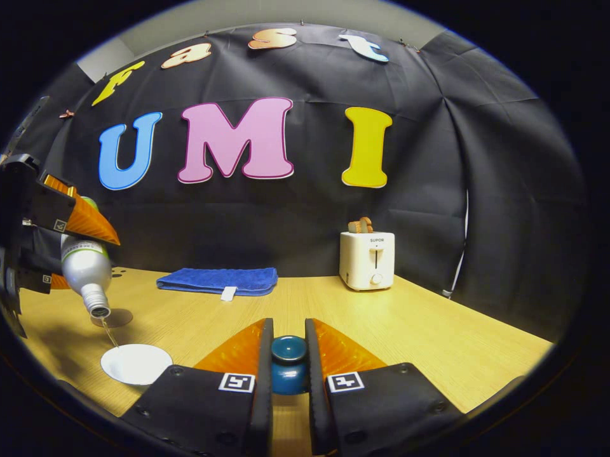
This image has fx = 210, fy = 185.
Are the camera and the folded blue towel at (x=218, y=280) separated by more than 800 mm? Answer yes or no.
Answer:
No.
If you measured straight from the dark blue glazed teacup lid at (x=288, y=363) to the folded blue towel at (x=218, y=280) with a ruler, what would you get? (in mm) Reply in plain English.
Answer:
The distance of the dark blue glazed teacup lid at (x=288, y=363) from the folded blue towel at (x=218, y=280) is about 563 mm.
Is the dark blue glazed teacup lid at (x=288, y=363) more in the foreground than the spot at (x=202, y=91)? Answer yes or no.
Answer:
Yes.
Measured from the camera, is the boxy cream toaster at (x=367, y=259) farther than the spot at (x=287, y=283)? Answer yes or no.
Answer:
No.
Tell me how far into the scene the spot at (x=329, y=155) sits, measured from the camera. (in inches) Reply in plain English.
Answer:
The depth of the spot at (x=329, y=155) is 24.5 in.
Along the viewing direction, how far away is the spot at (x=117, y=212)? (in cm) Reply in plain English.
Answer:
The distance from the camera to the spot at (x=117, y=212) is 55.6 cm.
